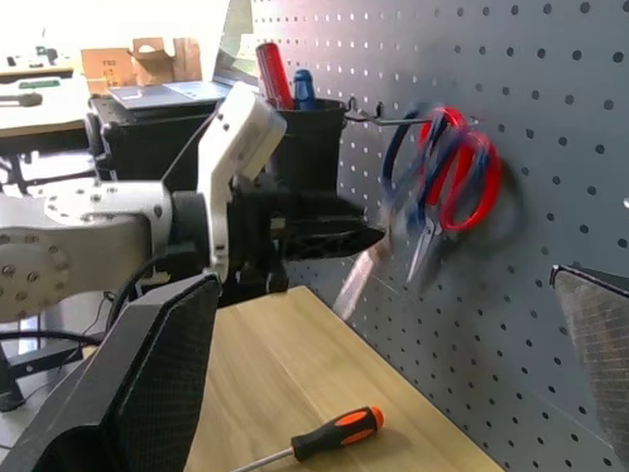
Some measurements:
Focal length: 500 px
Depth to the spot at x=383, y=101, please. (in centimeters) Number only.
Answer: 43.8
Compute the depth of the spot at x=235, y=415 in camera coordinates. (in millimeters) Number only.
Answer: 478
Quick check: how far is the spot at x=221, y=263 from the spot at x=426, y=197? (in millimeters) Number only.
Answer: 179
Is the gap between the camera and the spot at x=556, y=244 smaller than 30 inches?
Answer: yep
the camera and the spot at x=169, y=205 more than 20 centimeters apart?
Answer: yep
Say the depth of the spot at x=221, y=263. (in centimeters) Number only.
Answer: 31.7
